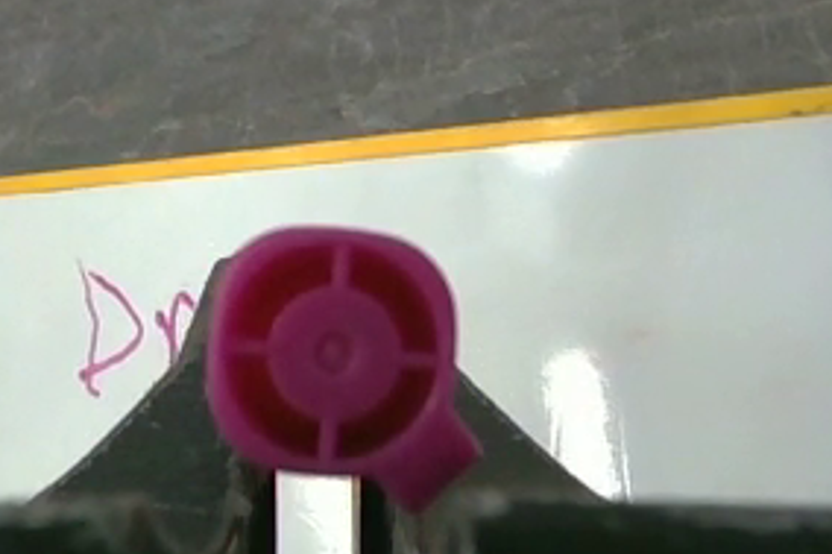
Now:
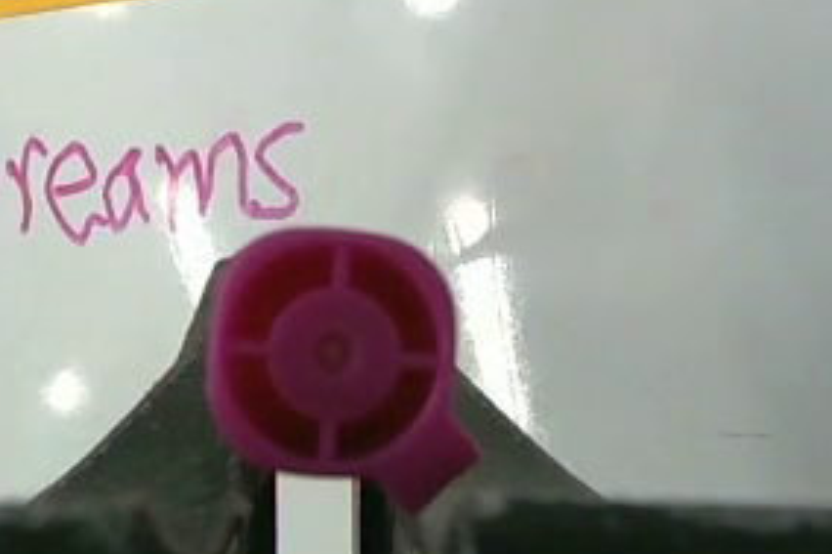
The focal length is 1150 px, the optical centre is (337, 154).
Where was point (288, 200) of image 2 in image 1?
hidden
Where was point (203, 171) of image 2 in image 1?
hidden
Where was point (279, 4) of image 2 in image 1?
[420, 178]
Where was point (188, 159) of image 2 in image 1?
hidden
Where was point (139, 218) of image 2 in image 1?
hidden
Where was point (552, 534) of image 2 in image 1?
on the gripper
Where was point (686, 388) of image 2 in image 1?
out of view
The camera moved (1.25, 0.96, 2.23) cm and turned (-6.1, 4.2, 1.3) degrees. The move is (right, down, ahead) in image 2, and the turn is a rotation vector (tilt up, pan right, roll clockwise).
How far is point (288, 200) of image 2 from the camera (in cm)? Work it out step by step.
In image 1: hidden, so can't triangulate
Estimated depth ≈ 26.7 cm
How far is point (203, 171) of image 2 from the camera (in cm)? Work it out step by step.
In image 1: hidden, so can't triangulate
Estimated depth ≈ 27.7 cm
